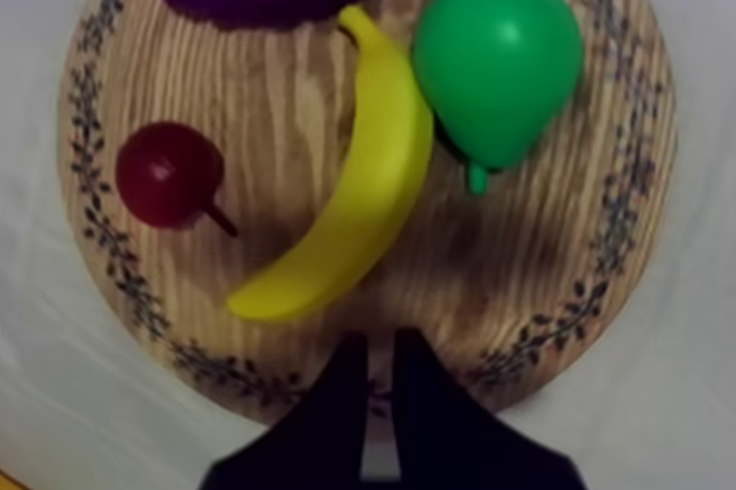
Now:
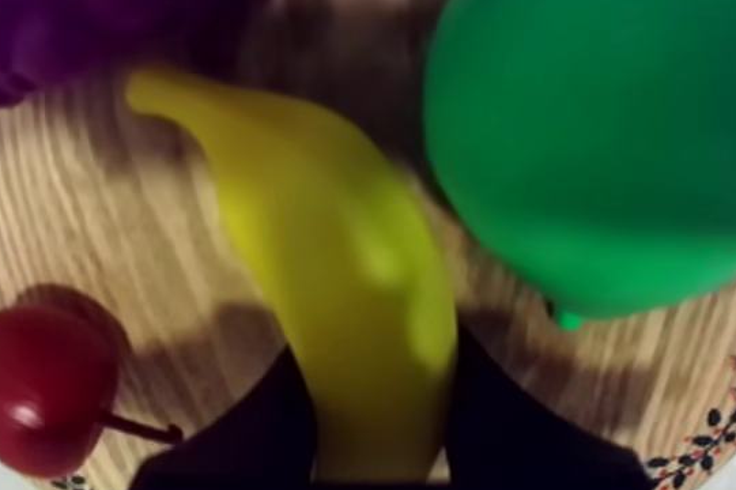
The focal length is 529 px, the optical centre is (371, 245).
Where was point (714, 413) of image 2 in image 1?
[580, 284]
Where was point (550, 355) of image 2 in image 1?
[466, 216]
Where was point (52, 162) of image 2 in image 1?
[218, 62]
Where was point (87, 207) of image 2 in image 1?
[230, 89]
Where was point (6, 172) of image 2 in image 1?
[186, 62]
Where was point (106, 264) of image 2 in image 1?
[229, 122]
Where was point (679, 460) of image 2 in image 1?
[558, 322]
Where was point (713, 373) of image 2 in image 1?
[575, 250]
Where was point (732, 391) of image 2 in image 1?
[591, 268]
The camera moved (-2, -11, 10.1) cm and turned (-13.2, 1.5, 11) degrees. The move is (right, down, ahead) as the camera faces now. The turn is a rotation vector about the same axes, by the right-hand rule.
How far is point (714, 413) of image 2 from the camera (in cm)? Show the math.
Same point in image 1: (580, 284)
Lens distortion: too large to triangulate
Depth by eye ≈ 13.8 cm
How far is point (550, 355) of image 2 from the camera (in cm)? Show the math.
Same point in image 1: (466, 216)
Lens distortion: too large to triangulate
Depth by eye ≈ 14.1 cm
